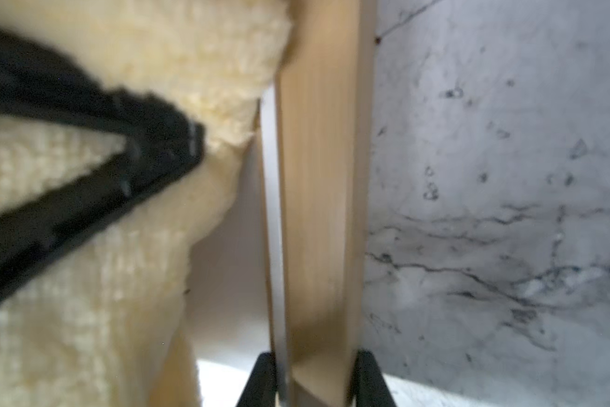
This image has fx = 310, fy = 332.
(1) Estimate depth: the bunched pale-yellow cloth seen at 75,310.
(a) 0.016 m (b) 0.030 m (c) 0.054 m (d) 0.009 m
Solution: c
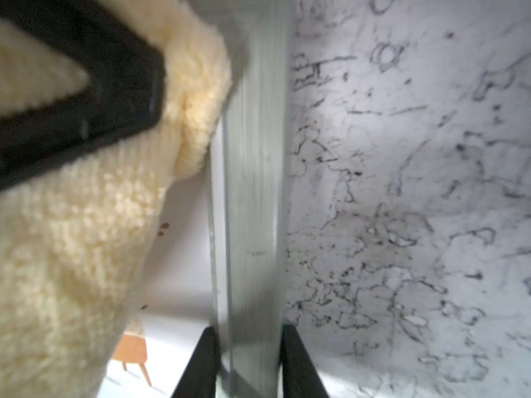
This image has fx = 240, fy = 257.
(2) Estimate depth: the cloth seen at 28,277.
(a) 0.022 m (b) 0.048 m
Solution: b
